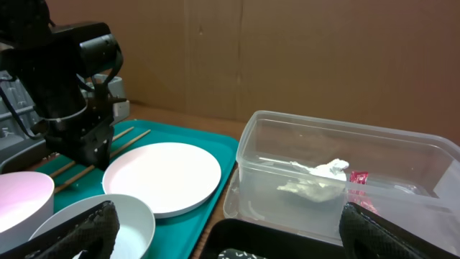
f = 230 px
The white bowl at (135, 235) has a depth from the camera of 283 mm.
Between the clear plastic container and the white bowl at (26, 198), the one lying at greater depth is the clear plastic container.
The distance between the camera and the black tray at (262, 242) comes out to 271 mm.
